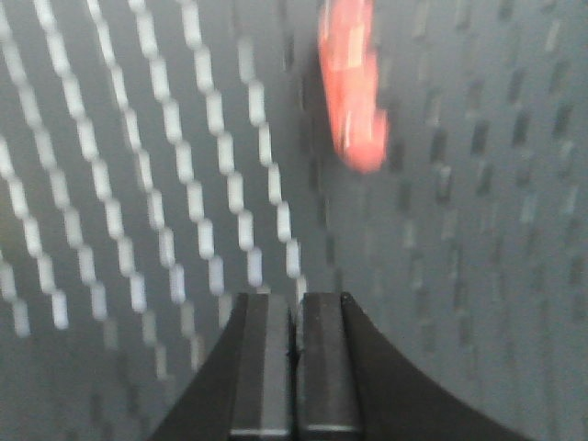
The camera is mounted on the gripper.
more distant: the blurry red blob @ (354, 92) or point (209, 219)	Point (209, 219)
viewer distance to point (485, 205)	0.17 m
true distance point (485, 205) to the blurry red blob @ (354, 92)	0.08 m
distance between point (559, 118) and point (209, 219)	0.13 m
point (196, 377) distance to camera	0.08 m
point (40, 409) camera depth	0.18 m
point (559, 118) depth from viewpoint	0.16 m
